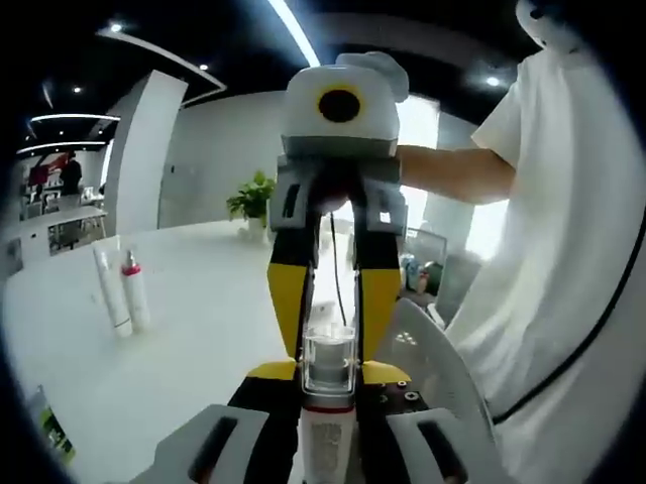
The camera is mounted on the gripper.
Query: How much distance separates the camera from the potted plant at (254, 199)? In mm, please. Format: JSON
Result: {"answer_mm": 1022}
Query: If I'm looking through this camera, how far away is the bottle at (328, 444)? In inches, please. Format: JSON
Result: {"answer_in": 3.5}
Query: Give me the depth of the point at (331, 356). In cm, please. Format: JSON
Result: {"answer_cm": 9.5}
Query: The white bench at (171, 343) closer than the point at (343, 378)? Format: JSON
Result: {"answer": false}
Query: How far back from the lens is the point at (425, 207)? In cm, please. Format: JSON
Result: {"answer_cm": 213.6}
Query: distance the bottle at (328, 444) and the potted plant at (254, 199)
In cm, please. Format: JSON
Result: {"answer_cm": 110.2}
